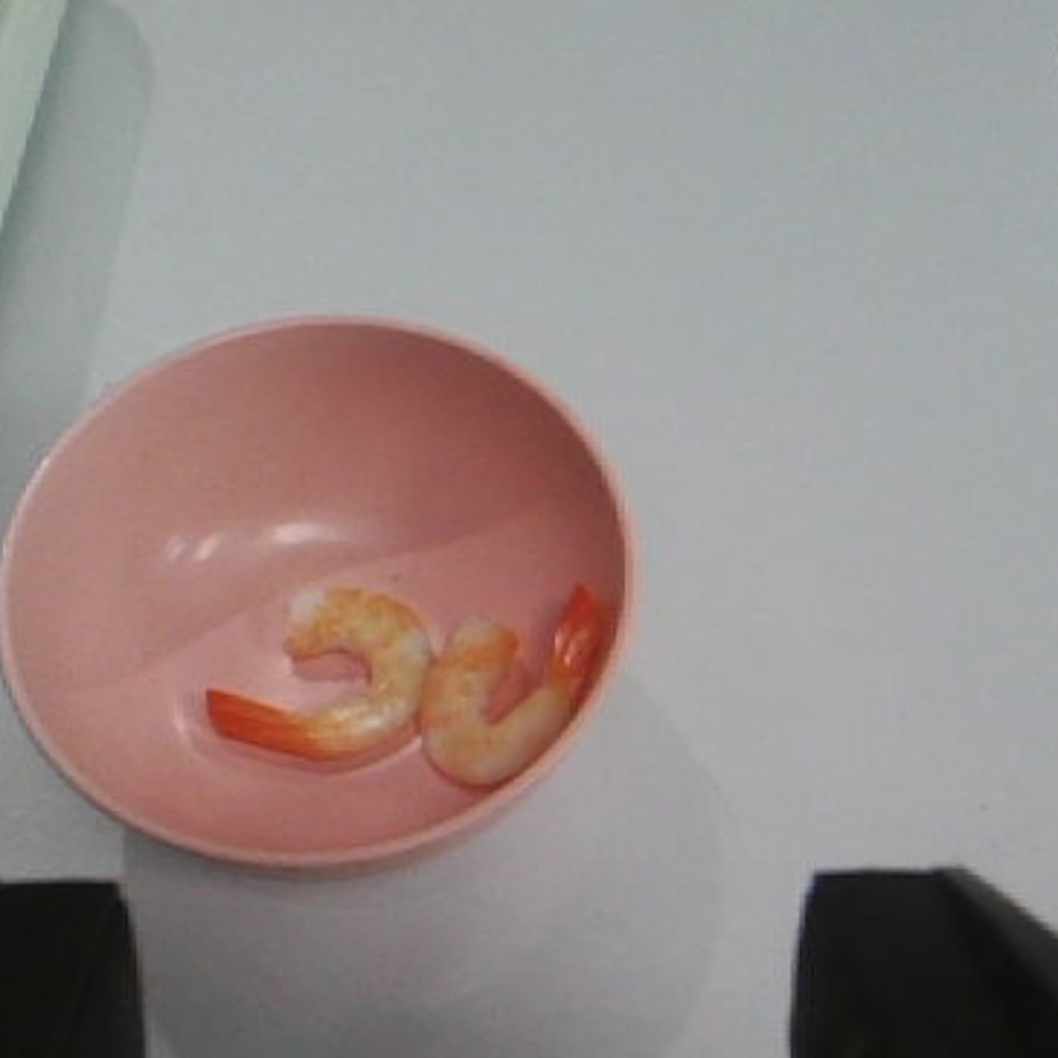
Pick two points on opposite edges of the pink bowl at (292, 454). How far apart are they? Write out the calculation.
True size ~ 12.6 cm
Edge pixels: (260, 863), (368, 322)
Size in pixels = sqrt((368 - 260)**2 + (863 - 322)**2) = 552 px
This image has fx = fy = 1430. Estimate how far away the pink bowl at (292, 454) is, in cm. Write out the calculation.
Depth = focal length * true size / size in pixels = 1430 * 12.6 / 552 = 32.6 cm
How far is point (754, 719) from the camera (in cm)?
34.5
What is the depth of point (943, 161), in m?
0.44
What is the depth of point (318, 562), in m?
0.35
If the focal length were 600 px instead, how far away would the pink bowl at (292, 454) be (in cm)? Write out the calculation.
Depth = focal length * true size / size in pixels = 600 * 12.6 / 552 = 13.7 cm
